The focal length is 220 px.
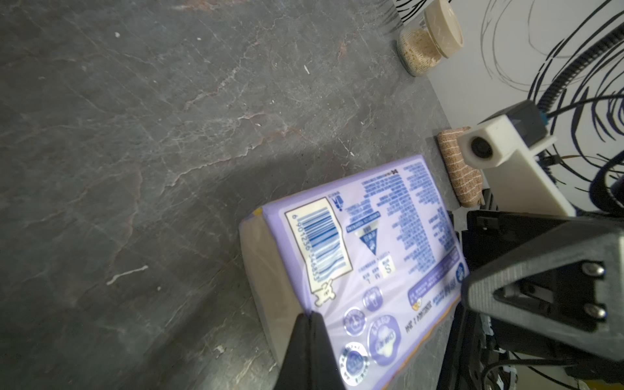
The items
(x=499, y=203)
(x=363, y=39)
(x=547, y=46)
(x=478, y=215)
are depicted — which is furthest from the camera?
(x=547, y=46)

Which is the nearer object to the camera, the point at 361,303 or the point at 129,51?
the point at 361,303

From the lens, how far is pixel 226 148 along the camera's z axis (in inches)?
5.72

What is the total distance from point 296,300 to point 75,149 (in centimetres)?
12.0

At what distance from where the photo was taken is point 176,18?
0.146 meters

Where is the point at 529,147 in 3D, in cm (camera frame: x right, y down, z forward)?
(16.5, -3.5, 16.3)

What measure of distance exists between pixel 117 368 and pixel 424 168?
7.85 inches

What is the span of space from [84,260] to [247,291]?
7.6 centimetres

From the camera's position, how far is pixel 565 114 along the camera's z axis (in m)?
0.382

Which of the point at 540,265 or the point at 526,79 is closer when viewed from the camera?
the point at 540,265

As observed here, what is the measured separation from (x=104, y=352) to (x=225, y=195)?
3.31 inches

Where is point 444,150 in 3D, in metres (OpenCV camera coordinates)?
(0.227, -0.074, 0.367)

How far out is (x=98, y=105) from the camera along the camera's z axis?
110 millimetres

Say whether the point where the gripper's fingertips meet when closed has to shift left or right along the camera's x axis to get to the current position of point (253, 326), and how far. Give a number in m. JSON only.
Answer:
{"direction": "left", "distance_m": 0.033}

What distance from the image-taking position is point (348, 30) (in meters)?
0.286

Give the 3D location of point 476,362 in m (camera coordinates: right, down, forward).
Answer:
(0.196, 0.180, 0.255)

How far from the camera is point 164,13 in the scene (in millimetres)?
142

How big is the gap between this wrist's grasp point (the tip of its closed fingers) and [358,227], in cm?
4.8

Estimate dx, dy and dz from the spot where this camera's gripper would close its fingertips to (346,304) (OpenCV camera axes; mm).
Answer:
(16, -6, 2)

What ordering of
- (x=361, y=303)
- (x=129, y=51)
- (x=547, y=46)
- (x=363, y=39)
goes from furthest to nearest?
1. (x=547, y=46)
2. (x=363, y=39)
3. (x=129, y=51)
4. (x=361, y=303)

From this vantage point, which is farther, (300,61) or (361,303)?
(300,61)

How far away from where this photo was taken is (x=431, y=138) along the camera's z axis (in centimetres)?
36.5

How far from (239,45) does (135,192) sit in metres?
0.131

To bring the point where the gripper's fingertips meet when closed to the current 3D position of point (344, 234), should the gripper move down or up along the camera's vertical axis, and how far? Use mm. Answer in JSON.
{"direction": "up", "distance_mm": 34}

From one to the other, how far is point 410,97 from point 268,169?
304mm

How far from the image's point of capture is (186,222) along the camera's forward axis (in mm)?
121

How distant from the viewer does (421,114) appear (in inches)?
14.36
